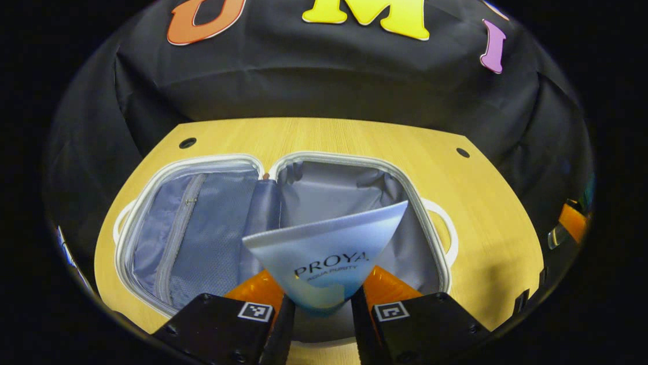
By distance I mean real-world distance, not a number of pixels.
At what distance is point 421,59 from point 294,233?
56.5 centimetres

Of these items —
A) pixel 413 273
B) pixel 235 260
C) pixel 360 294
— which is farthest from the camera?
pixel 413 273

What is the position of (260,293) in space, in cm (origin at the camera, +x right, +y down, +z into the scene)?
(-3.8, 7.5, 8.6)

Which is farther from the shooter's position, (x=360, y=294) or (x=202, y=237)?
(x=202, y=237)

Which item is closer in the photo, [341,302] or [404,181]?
[341,302]

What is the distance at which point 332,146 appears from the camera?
41.7cm

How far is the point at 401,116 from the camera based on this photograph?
50.4 centimetres

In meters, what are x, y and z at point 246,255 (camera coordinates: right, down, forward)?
(-0.073, 0.078, 0.150)

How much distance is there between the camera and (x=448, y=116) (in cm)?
48.9

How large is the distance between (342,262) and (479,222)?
1.286 ft

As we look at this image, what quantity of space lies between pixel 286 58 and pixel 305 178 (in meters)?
0.358

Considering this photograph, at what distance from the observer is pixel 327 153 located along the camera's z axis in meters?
0.284

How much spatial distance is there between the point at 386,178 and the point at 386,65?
0.359 metres

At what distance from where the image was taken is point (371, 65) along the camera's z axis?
37.4 cm

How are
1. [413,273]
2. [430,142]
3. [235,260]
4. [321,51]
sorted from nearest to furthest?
[235,260] → [413,273] → [321,51] → [430,142]

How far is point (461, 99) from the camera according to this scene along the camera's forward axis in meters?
0.430

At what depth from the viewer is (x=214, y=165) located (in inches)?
9.77

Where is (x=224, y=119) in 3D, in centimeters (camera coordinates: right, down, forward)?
(-30.2, -21.6, 46.7)

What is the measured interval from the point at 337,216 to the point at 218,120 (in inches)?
19.05

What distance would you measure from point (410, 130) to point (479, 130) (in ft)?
1.184

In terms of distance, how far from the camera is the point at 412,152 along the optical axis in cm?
43.8

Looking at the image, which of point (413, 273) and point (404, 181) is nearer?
point (413, 273)

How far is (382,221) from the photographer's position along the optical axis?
0.069m
